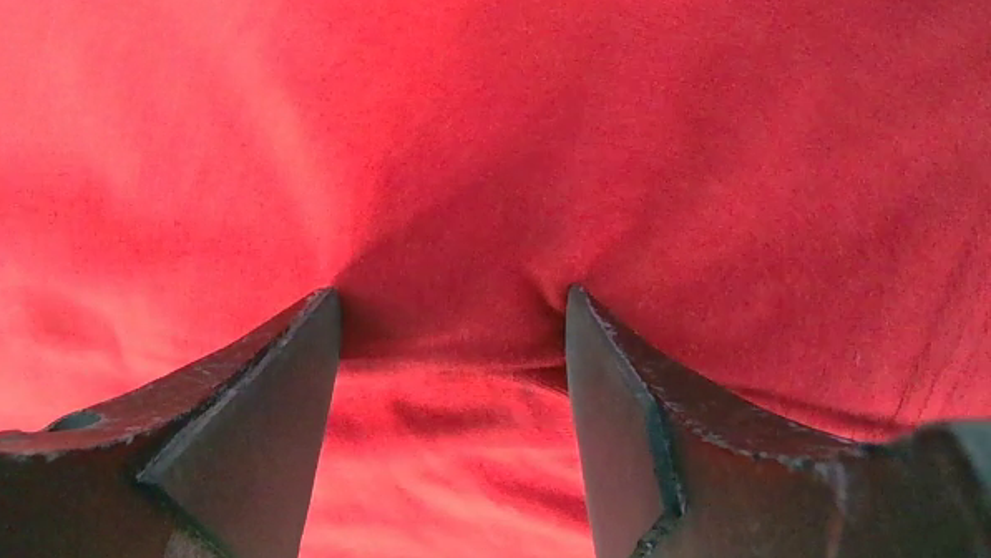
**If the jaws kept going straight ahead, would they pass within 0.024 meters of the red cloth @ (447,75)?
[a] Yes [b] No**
b

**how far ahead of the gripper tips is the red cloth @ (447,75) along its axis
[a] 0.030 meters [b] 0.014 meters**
a

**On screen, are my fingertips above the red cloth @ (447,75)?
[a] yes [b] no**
b

